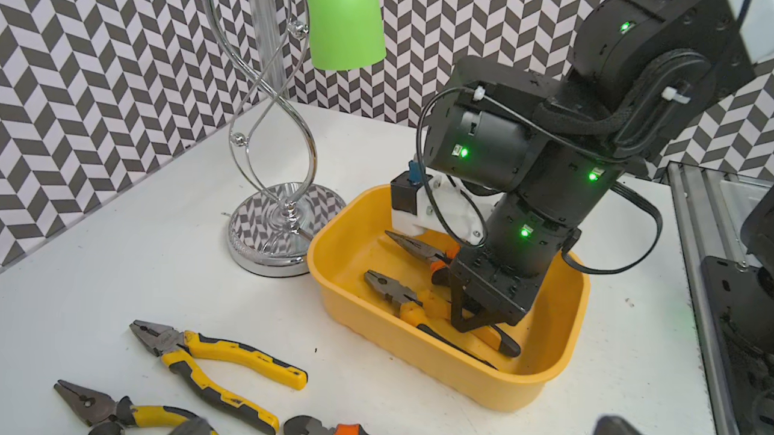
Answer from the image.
What is the fingertip distance to the removed pliers at pixel <176, 346>? Tell me briefly.
Answer:
Estimated at 33.0 cm.
What's the left-right separation from the fingertips to the storage box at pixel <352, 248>? Tell me briefly.
Answer:
It's 3.0 cm to the left.
How far is the storage box in front of your fingers, counting only the direction they point? Tell me briefly.
Answer:
The storage box is 31.7 cm ahead.
